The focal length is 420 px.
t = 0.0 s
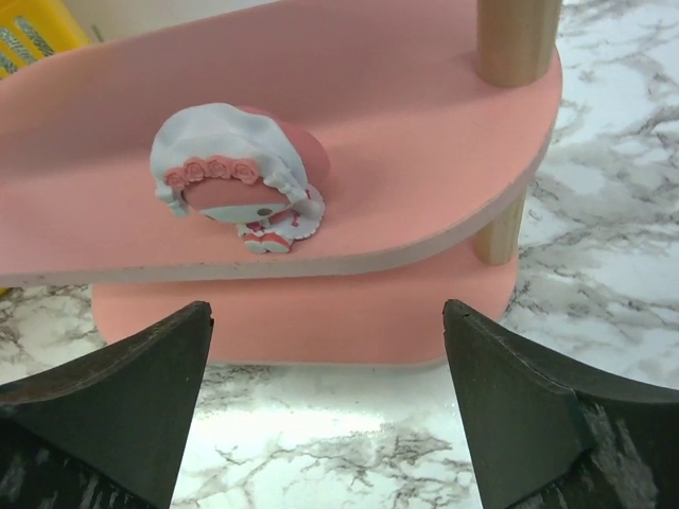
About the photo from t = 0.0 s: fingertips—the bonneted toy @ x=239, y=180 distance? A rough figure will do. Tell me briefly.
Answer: 5 cm.
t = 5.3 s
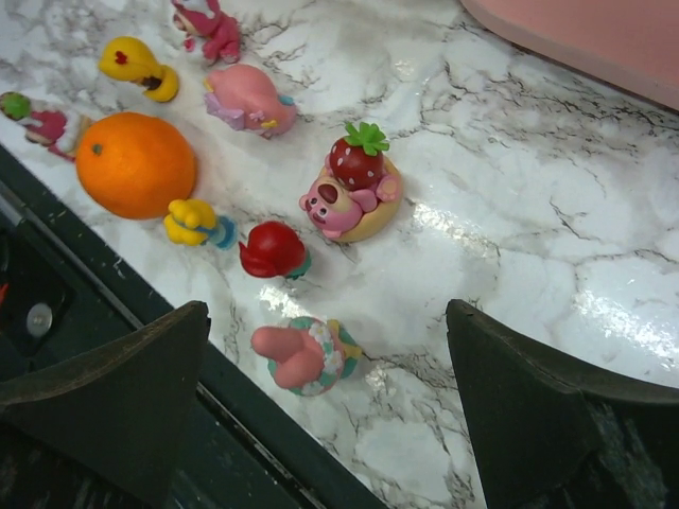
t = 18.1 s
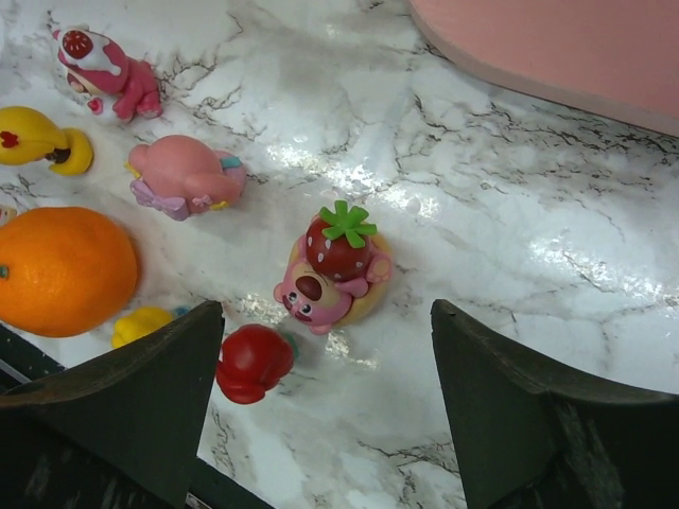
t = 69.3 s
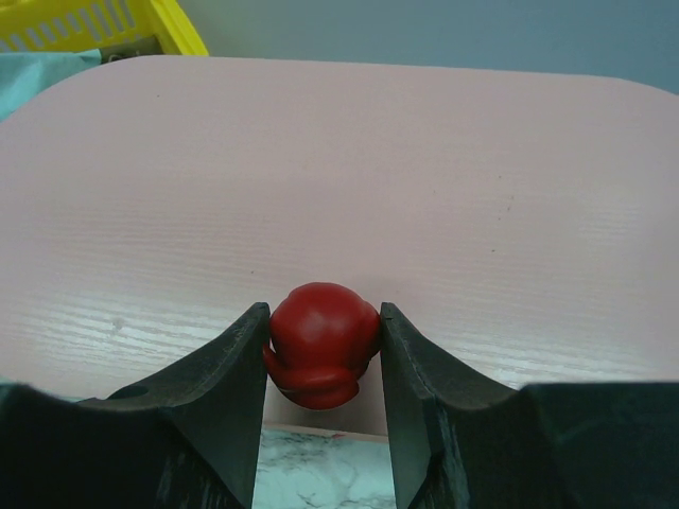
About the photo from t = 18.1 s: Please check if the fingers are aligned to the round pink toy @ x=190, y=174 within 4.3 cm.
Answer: no
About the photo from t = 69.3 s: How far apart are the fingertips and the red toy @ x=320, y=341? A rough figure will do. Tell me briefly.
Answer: Something like 3 cm.
